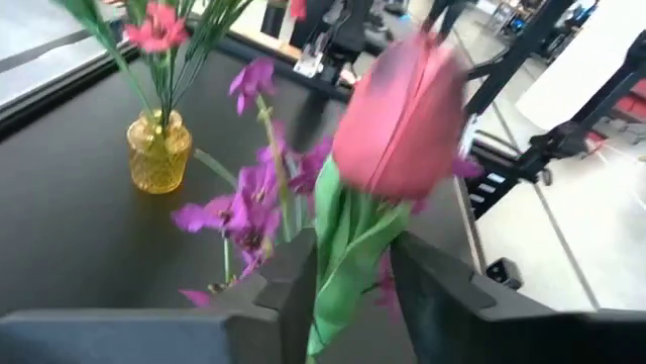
I want to know how far the pink bud seen at (405,115) is from the camera. Round it.
8 cm
Distance of the green-leaved stem seen at (338,268) from the lens? Round it.
10 cm
What's the camera depth reading for the point at (541,199)? Round it.
284 cm
